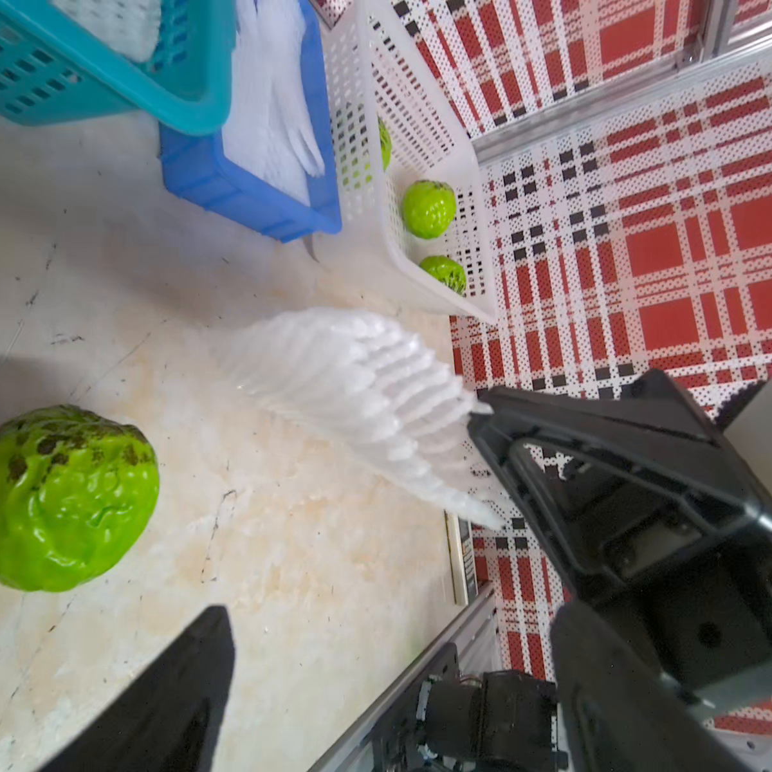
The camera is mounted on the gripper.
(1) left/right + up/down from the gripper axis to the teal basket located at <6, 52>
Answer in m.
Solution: 0.147 left, 0.118 up
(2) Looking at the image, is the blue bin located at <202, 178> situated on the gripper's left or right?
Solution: left
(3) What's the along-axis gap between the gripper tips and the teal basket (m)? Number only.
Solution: 0.138
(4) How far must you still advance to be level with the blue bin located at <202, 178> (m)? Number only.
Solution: 0.242
